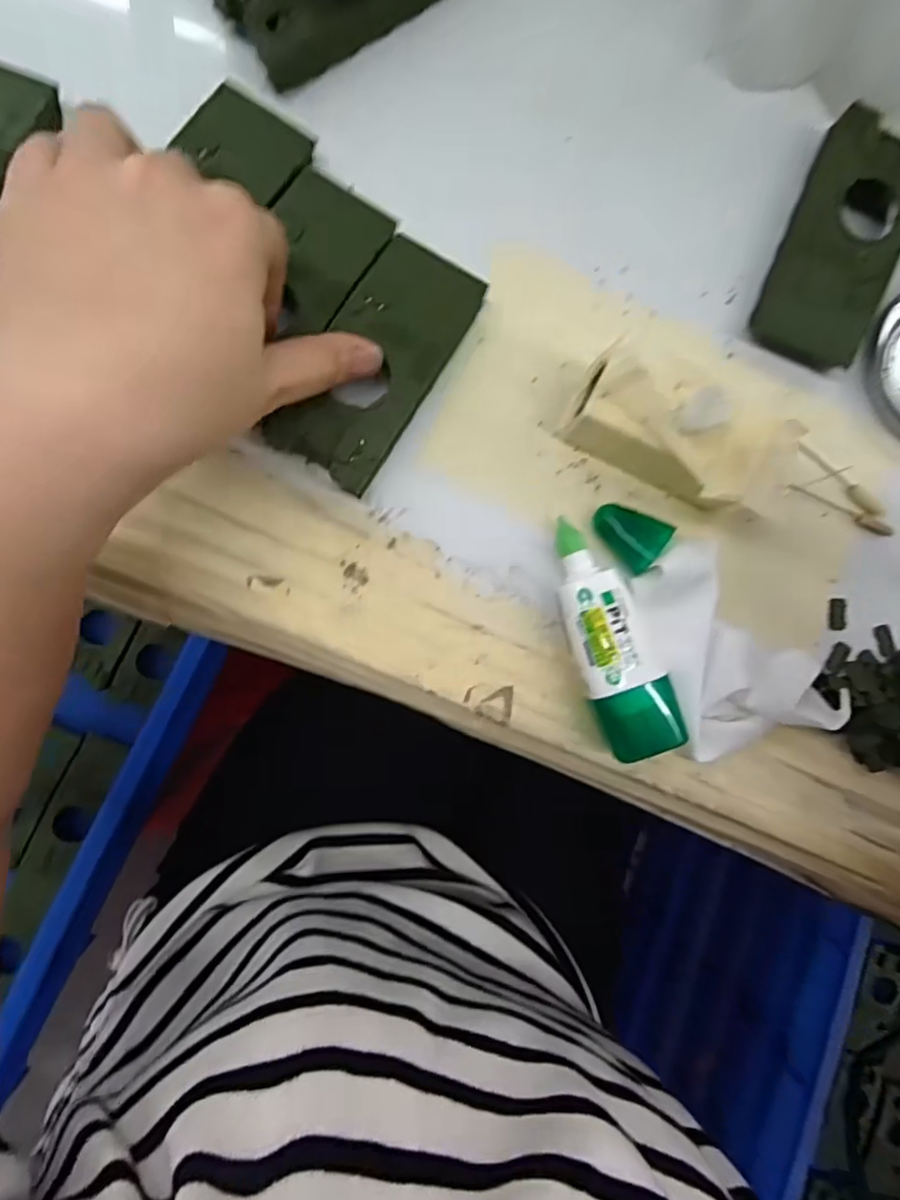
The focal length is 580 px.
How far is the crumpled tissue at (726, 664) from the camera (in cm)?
24.4
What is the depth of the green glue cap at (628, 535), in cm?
24.5
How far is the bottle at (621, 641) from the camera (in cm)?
24.0
